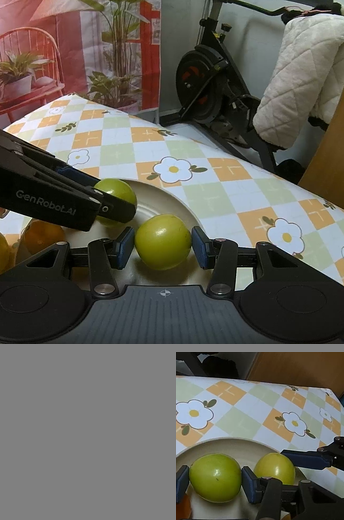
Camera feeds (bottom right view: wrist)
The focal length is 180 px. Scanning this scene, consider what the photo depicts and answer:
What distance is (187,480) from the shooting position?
0.133 meters

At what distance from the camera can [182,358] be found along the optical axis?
0.810m

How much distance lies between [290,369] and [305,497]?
19.45 inches

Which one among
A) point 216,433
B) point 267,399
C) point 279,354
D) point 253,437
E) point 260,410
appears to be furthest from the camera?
point 279,354

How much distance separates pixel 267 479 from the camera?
0.393 ft

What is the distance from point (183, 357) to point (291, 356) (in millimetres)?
611

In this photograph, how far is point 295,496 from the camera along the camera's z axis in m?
0.106

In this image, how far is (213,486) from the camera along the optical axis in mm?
136

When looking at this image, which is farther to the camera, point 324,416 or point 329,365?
point 329,365

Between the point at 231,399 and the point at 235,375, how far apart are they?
83.7 cm

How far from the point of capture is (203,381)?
293mm

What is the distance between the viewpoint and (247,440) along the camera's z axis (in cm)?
21.6

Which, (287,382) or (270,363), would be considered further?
(287,382)

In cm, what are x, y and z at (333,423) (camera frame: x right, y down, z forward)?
(17.9, -2.7, 40.2)

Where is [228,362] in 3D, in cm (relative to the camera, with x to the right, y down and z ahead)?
(-19.0, -47.1, 107.0)

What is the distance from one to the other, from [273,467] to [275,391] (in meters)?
0.232

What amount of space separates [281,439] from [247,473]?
154mm

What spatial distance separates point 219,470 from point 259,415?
172 mm

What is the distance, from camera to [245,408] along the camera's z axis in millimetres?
293

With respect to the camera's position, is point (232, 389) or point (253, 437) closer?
point (253, 437)

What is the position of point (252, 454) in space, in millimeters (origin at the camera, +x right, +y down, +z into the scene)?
(-10, 23, 220)

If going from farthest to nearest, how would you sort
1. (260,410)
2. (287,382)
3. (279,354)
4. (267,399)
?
(287,382) > (279,354) > (267,399) > (260,410)

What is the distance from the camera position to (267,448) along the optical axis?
0.225m
